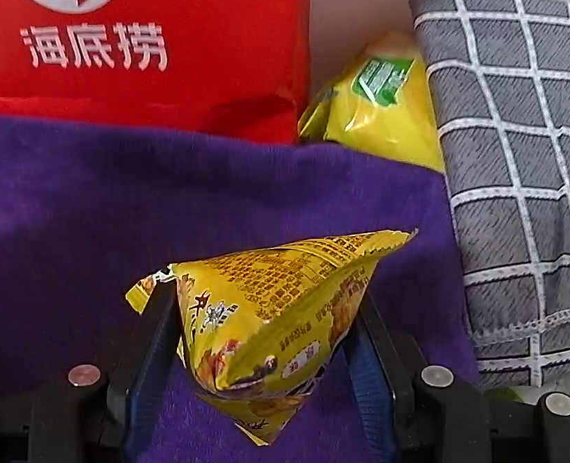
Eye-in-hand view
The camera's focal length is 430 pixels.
Query: What's the range from the camera to the cloth @ column 182, row 212?
Result: about 23.7 cm
Query: Find the distance between the spot at pixel column 455, row 3 and the cloth @ column 182, row 212.
Result: about 21.0 cm
Query: Distance from camera: which is greater, the spot at pixel column 57, row 100 or the spot at pixel column 348, row 319?
Result: the spot at pixel column 57, row 100
Query: How far is the spot at pixel column 493, row 340 from the spot at pixel column 153, row 323?
Result: about 15.0 cm
Query: Are the camera and the spot at pixel column 172, row 79 separated by more than 50 cm? Write 1 for yes and 0 for no.
Result: 0
Query: The spot at pixel column 504, row 148 vs the spot at pixel column 493, row 340, which is nearer the lens?
Result: the spot at pixel column 493, row 340
